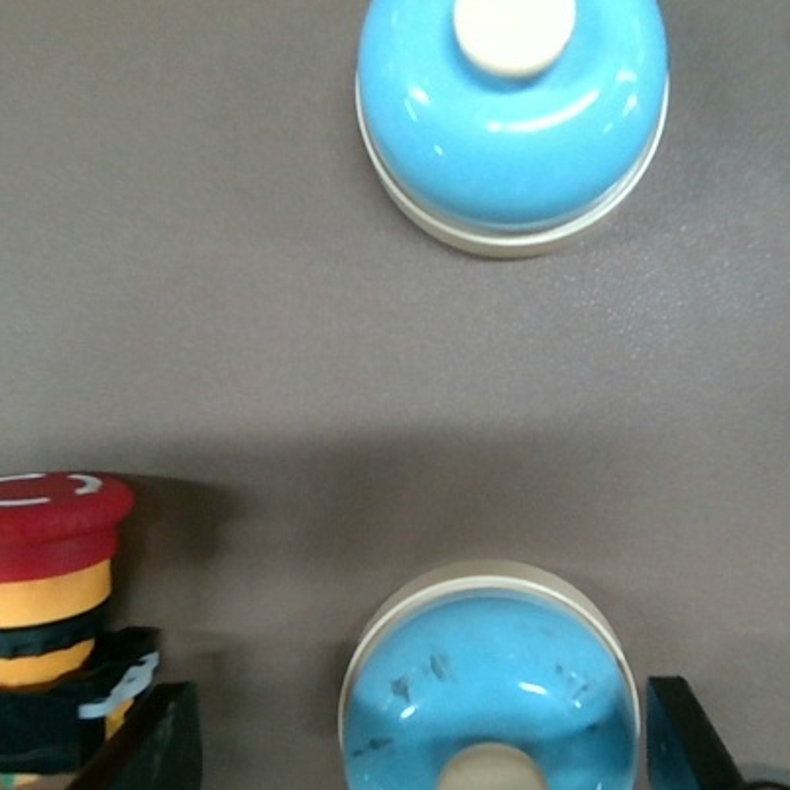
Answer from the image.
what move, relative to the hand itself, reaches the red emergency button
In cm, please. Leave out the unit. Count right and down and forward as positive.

(-7.0, -4.3, -2.2)

